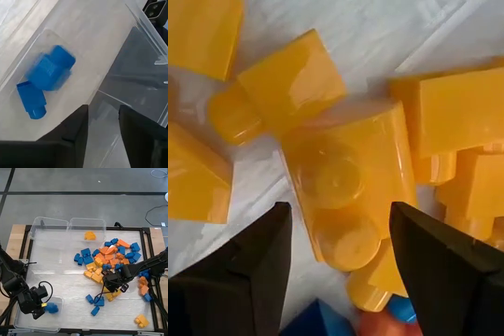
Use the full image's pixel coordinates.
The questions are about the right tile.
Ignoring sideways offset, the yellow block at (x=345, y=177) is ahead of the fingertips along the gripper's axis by 11 millimetres.
